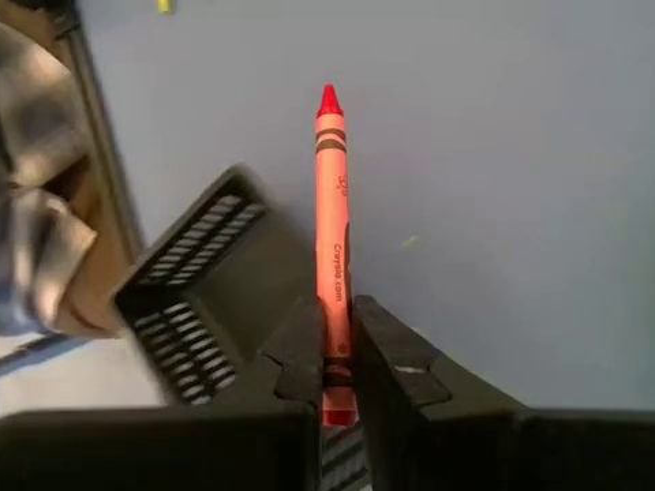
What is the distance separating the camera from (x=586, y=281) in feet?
0.72

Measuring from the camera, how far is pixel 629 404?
21.9 centimetres

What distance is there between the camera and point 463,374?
0.223 ft

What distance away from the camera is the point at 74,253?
12.51 inches

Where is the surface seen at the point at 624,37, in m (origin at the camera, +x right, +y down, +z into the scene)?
(0.133, -0.093, 0.207)

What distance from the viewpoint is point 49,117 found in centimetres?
30.7

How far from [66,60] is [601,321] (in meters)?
0.36

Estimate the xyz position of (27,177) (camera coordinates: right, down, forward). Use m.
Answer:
(-0.223, -0.050, 0.314)

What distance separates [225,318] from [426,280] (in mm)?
124

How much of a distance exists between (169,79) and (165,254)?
12.4 cm

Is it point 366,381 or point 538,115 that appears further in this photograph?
point 538,115

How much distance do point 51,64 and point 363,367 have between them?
336mm

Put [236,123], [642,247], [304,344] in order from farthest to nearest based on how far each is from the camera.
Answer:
1. [236,123]
2. [642,247]
3. [304,344]

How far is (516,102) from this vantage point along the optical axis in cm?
22.2

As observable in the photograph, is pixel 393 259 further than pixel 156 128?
No

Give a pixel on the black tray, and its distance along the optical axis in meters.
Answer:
[198, 300], 0.278 meters

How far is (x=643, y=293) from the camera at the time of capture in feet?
0.70

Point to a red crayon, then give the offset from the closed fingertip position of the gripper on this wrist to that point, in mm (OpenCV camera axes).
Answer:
[332,232], offset (-2, -22, -7)

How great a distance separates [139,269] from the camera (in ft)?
0.73
